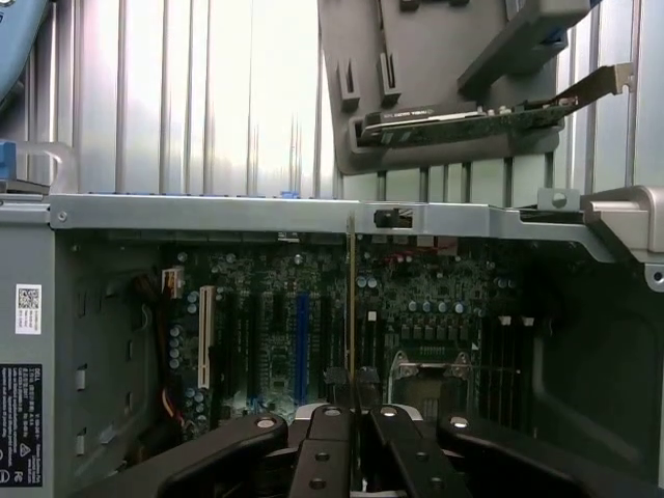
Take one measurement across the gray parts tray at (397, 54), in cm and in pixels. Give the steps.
True span: about 21.2 cm
Edges: (329, 87), (555, 87)
Span in pixels = 555 - 329 = 226 px
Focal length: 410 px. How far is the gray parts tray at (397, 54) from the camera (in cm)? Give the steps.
Distance = focal length * true span / span in pixels = 410 * 21.2 / 226 = 38.5 cm
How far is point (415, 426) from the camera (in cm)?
10.0
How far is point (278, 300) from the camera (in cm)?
35.6
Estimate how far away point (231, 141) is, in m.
0.369
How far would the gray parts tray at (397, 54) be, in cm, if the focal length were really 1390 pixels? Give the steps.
Distance = focal length * true span / span in pixels = 1390 * 21.2 / 226 = 130.4 cm
